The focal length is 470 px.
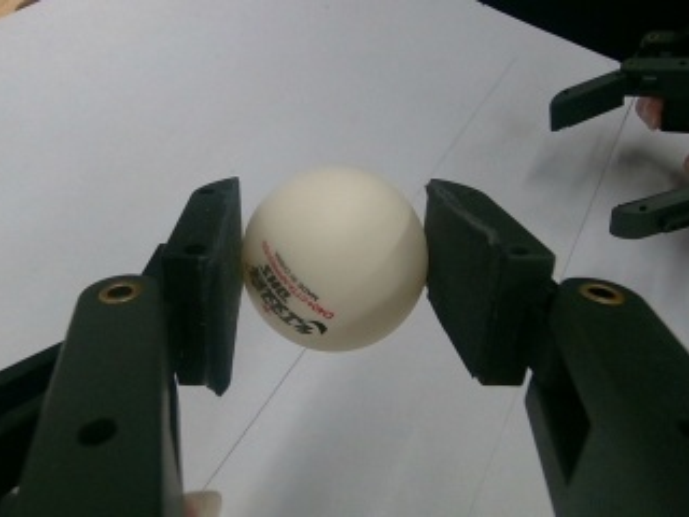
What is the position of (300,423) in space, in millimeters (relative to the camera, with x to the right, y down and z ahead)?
(-19, 69, 195)

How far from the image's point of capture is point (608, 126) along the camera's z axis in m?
0.361

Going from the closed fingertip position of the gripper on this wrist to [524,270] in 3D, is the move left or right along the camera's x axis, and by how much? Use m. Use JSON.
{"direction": "right", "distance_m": 0.036}

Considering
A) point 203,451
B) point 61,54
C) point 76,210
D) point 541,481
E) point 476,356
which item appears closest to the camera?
point 476,356

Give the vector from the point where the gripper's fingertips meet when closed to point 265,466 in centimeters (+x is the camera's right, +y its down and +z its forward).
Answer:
(-2.6, 8.7, 7.5)

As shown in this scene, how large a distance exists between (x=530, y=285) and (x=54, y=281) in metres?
0.205

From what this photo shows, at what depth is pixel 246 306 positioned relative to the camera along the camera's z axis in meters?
0.218

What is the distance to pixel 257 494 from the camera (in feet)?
0.578

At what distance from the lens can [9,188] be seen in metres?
0.226

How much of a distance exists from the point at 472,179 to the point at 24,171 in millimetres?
258

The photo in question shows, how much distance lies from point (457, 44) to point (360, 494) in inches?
13.63

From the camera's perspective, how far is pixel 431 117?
1.073 ft

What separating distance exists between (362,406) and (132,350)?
156mm

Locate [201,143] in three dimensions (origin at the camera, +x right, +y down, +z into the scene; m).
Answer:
(-0.085, -0.068, 0.270)

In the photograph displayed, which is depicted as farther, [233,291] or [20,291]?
[20,291]

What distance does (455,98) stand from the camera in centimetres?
34.5

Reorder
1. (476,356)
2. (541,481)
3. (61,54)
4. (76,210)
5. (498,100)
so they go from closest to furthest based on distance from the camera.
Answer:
1. (476,356)
2. (541,481)
3. (76,210)
4. (61,54)
5. (498,100)

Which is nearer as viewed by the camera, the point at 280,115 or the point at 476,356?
the point at 476,356

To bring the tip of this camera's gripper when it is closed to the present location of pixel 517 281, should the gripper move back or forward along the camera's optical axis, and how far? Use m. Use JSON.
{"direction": "back", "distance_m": 0.024}

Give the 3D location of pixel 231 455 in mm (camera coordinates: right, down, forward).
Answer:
(-45, 78, 181)

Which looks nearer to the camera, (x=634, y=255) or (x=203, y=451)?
(x=203, y=451)

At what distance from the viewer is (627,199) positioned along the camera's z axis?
0.319 meters

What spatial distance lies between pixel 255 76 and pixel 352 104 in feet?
0.226

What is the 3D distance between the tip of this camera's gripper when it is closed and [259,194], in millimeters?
159

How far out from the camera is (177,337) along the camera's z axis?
0.269ft

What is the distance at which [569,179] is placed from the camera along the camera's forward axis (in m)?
0.319

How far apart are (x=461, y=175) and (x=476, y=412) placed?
14.9cm
